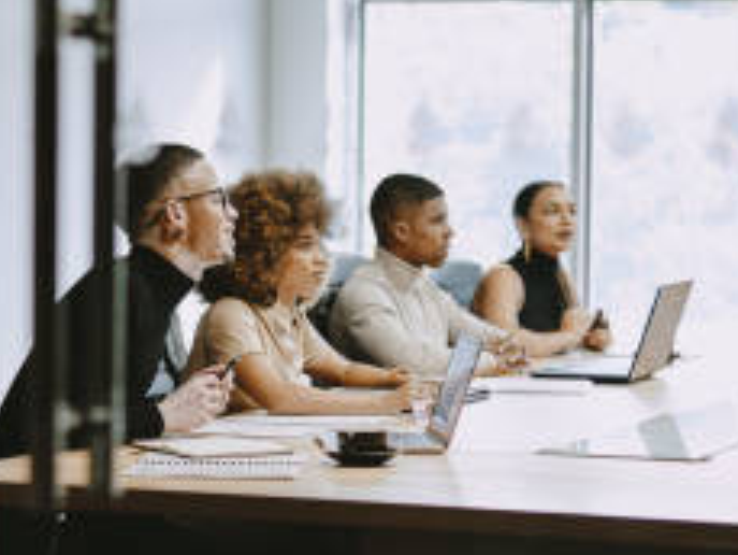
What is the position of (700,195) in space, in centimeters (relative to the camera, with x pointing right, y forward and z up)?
(49, 326, 12)

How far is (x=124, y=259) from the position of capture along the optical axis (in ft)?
10.8

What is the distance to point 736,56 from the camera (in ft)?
10.6

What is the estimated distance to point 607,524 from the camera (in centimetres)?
322

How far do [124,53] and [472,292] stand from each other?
155 cm

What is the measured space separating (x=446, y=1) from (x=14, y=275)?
96cm

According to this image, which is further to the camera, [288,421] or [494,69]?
[288,421]

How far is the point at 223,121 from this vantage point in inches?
129

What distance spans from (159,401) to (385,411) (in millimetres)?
649

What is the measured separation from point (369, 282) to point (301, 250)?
2.05 ft

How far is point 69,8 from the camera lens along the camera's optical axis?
2.98 m

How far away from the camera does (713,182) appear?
128 inches

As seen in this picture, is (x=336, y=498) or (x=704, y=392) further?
(x=704, y=392)

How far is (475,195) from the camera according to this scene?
3.65 metres

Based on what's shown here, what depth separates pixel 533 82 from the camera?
3503mm

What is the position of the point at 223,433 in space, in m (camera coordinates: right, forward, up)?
(-0.28, 4.17, -0.31)

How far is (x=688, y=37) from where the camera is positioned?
3344 mm

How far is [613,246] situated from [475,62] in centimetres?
39

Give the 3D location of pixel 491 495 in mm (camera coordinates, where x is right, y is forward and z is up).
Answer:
(196, 3448, -350)

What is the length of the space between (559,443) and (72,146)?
5.10ft

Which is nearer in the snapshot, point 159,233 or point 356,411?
point 159,233
